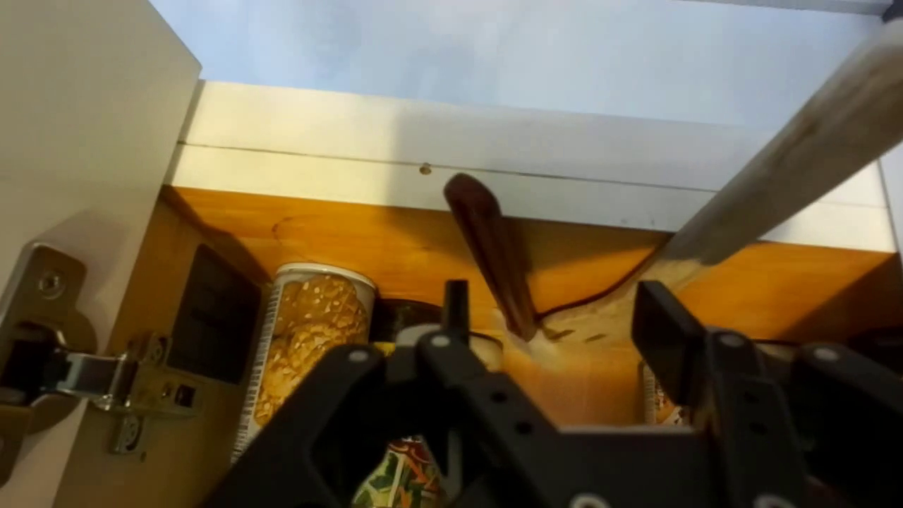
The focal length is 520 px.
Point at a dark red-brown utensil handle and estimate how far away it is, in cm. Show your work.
Position in the image: (494, 262)
Edge pixels: (476, 264), (515, 246)
Size in pixels = sqrt((515 - 476)^2 + (264 - 246)^2) = 43 px
Physical size ≈ 1.7 cm
Depth = focal length * physical size / size in pixels = 520 * 1.7 / 43 = 20.6 cm
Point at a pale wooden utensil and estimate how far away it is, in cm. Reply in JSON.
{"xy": [770, 170], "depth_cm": 14.1}
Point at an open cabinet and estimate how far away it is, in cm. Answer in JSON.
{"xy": [318, 219], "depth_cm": 20.5}
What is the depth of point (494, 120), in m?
0.196
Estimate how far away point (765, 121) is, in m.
0.543
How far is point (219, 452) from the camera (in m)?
0.260
